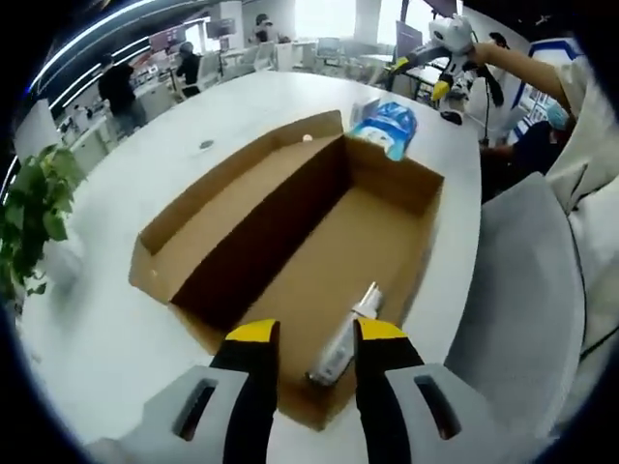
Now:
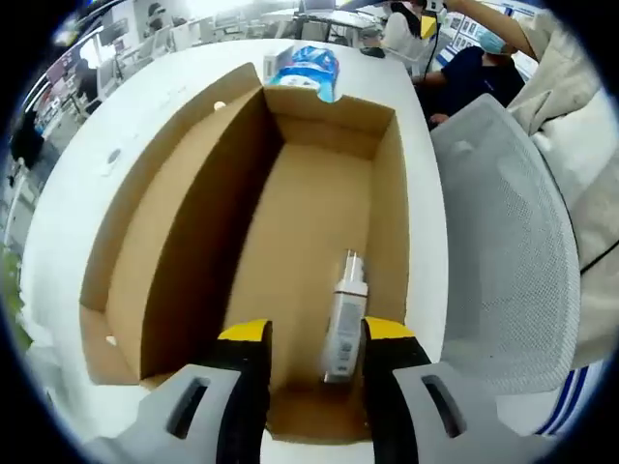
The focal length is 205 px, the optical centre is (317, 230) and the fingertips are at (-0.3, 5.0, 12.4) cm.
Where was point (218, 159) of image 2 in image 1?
[293, 184]
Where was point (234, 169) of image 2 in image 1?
[305, 194]
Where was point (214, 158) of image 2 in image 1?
[293, 180]
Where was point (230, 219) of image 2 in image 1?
[288, 233]
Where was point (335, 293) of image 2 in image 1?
[350, 311]
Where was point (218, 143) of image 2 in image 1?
[299, 170]
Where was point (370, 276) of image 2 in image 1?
[383, 308]
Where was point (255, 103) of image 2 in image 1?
[334, 147]
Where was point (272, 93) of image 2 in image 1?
[350, 141]
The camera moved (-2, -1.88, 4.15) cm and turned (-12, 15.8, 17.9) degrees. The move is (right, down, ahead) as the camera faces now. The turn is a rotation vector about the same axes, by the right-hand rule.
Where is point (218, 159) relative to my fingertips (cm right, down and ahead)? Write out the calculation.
Same point in image 1: (293, 184)
Lens distortion: too large to triangulate
Depth ≈ 14.8 cm
Right of the camera ≈ -8.2 cm
Down from the camera ≈ -5.8 cm
From the fingertips = (right, down, depth) − fingertips = (-8.2, -5.8, 14.8) − (-0.3, 5.0, 12.4) = (-7.9, -10.8, 2.4) cm
Between the fingers? no
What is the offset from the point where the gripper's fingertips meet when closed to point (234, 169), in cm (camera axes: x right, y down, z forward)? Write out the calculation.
Same point in image 1: (305, 194)
Lens distortion: too large to triangulate
Depth ≈ 17.8 cm
Right of the camera ≈ -7.9 cm
Down from the camera ≈ -5.8 cm
From the fingertips = (right, down, depth) − fingertips = (-7.9, -5.8, 17.8) − (-0.3, 5.0, 12.4) = (-7.6, -10.8, 5.4) cm
Between the fingers? no
